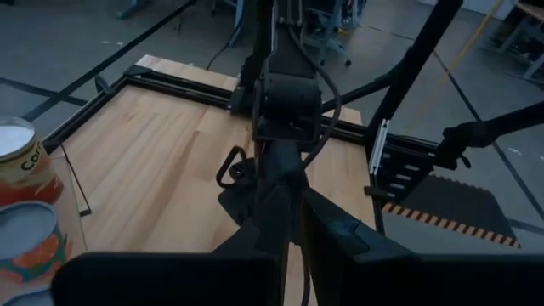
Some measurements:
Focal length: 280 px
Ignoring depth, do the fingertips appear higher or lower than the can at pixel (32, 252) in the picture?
Higher.
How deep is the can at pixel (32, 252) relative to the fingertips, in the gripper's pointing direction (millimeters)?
117 millimeters forward.
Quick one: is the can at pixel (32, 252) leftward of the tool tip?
Yes
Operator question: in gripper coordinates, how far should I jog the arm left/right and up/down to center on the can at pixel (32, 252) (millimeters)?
242 millimeters left, then 121 millimeters down.
